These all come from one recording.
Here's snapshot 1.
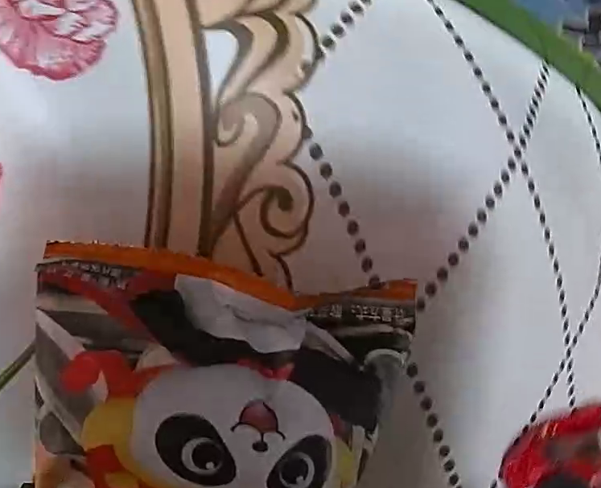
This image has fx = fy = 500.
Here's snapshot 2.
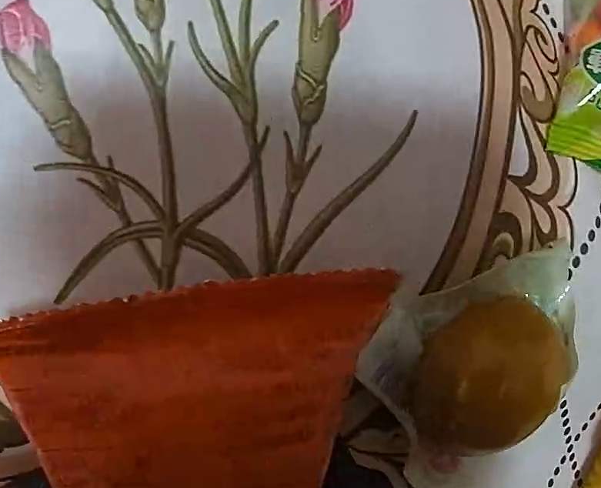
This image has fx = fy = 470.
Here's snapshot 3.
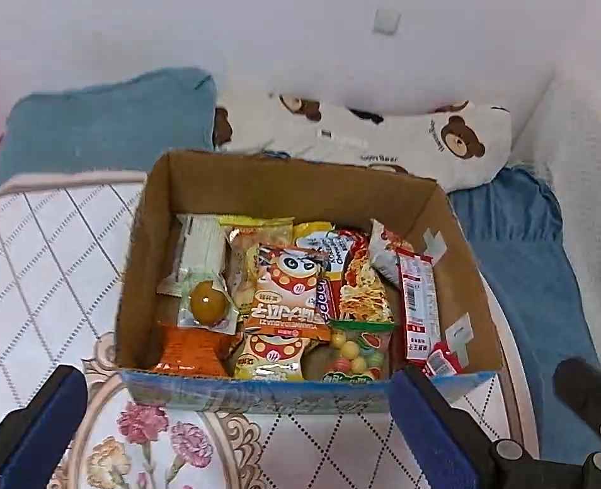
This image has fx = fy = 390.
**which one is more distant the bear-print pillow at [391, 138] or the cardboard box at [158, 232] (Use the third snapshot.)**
bear-print pillow

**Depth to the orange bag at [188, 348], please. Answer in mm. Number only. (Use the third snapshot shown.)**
309

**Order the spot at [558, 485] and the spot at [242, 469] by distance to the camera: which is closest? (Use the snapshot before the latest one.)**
spot at [242, 469]

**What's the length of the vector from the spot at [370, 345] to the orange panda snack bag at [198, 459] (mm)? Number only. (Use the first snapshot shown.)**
39

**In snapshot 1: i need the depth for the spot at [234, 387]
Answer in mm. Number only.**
85

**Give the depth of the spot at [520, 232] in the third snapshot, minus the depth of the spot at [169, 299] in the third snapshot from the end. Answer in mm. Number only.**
999

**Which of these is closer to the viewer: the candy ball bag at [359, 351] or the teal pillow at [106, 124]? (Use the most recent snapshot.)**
candy ball bag

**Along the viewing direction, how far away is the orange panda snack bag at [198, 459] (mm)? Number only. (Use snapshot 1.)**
83

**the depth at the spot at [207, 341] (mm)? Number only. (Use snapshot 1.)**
85

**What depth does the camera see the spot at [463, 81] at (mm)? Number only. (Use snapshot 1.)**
174

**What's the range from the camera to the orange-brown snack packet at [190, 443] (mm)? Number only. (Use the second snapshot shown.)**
71

